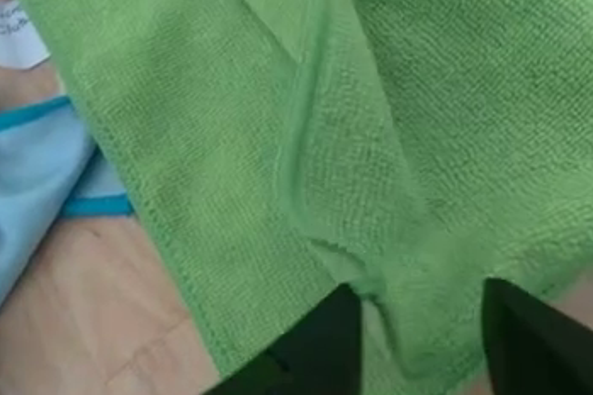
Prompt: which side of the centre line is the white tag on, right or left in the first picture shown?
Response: left

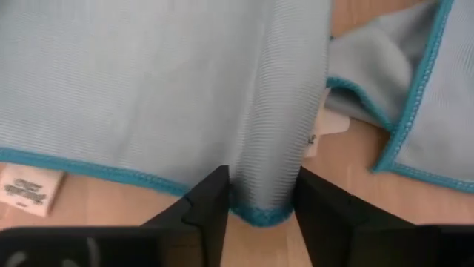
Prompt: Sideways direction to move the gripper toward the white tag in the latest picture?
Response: left

